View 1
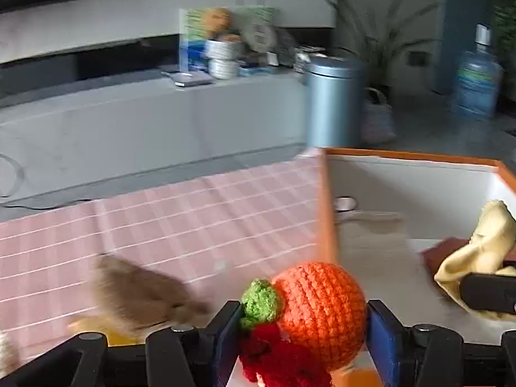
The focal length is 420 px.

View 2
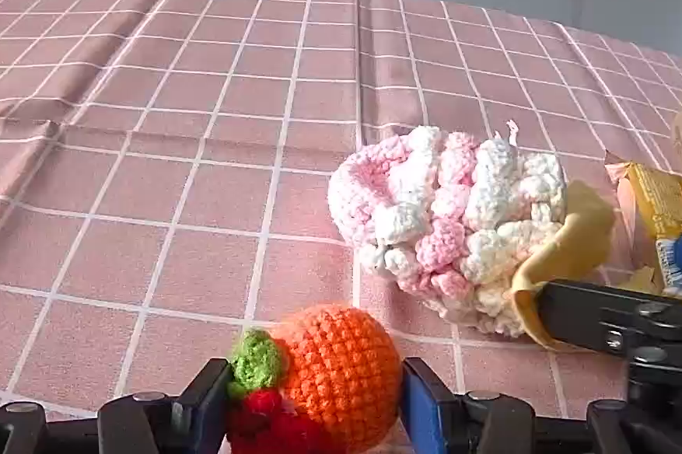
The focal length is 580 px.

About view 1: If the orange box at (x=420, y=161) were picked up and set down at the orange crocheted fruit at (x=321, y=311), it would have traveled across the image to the left.
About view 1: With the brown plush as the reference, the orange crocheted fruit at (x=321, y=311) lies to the right in the picture.
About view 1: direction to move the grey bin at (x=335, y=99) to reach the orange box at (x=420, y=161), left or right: right
